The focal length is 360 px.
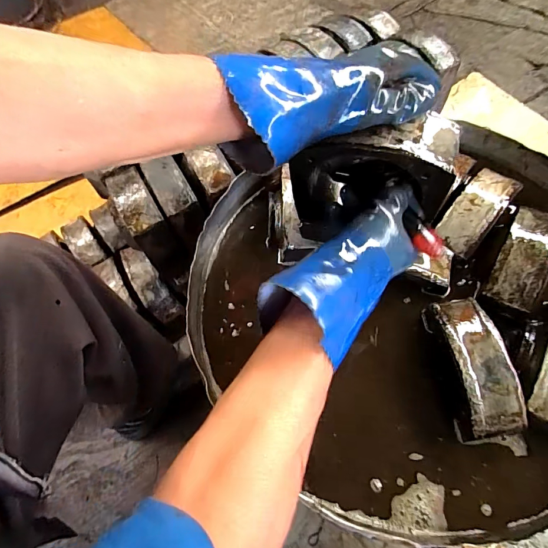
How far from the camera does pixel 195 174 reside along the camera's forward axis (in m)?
0.645

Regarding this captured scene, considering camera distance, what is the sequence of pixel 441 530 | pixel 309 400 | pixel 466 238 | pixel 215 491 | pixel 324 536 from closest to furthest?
pixel 215 491 < pixel 309 400 < pixel 441 530 < pixel 466 238 < pixel 324 536

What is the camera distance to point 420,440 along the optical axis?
0.419m

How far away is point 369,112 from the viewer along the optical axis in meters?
0.320

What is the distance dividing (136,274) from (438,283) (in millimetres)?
585

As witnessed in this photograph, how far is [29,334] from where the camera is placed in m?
0.385

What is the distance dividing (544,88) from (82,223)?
58.12 inches

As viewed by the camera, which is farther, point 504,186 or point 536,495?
point 504,186

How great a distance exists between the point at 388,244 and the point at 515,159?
0.403 m

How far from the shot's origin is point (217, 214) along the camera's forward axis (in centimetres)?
54.5

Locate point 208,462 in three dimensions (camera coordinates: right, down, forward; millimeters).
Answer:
(-44, 126, 245)

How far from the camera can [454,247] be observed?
50.4cm

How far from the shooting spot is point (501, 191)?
20.54 inches

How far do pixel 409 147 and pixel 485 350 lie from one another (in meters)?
0.243

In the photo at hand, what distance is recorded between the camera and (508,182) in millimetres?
529

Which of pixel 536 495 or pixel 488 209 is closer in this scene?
pixel 536 495

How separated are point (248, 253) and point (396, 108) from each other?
31.4 cm

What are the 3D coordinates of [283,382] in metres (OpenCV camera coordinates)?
(0.007, 0.080, 0.270)

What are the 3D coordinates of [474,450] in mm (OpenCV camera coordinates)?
(224, 197, 406)

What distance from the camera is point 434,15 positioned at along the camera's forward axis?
145.0 cm

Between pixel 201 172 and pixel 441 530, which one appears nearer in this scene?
pixel 441 530

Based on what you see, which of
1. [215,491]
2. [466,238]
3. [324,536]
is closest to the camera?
[215,491]

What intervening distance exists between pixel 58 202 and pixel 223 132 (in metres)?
1.032
